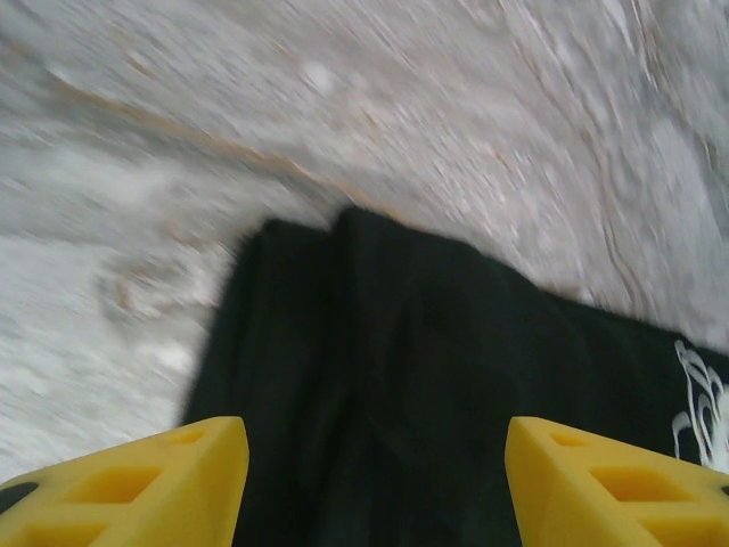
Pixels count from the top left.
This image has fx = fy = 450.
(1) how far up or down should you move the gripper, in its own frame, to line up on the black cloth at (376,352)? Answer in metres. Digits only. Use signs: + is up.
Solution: -0.031
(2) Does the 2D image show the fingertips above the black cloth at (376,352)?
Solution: no
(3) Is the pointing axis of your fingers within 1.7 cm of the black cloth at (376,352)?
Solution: no
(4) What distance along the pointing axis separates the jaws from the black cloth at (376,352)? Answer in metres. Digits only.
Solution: 0.075
